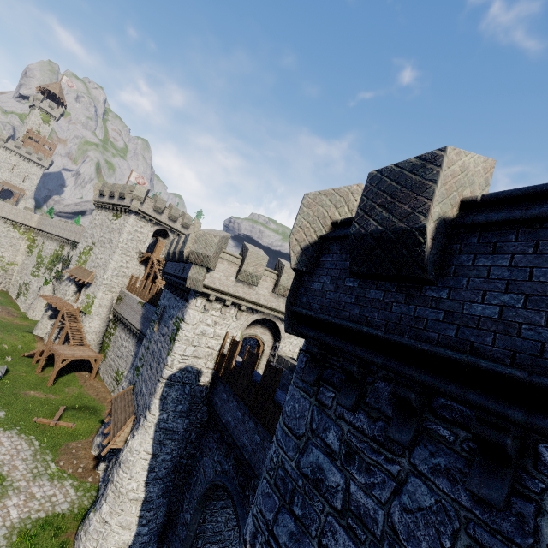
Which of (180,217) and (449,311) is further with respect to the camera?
(180,217)

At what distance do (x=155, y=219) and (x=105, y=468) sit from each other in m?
28.2

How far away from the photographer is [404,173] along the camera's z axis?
406 cm

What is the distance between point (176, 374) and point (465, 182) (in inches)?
593

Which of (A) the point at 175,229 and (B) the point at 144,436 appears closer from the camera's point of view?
(B) the point at 144,436

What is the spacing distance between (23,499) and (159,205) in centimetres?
3059

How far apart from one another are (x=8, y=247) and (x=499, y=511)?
72.4 m

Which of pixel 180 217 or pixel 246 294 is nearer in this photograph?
pixel 246 294

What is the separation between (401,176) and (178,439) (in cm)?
1643

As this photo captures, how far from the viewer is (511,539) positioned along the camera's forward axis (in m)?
2.66

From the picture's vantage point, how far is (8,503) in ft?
48.2

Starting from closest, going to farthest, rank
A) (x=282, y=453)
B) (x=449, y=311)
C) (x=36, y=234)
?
(x=449, y=311), (x=282, y=453), (x=36, y=234)

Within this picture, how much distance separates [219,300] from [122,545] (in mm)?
12524

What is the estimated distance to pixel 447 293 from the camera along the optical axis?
137 inches

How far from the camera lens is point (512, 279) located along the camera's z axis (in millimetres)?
2965

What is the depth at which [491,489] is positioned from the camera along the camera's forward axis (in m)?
2.77

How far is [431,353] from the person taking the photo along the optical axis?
333 centimetres

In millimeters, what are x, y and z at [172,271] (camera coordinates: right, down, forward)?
(-7383, -218, 19938)

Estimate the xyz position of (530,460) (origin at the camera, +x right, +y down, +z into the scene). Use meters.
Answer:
(2.56, 1.86, 2.74)

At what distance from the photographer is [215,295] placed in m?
15.2

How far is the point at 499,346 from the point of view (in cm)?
286

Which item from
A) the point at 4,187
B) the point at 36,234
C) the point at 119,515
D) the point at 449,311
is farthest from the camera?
the point at 4,187

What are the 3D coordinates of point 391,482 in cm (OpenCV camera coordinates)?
(159, 282, 370)
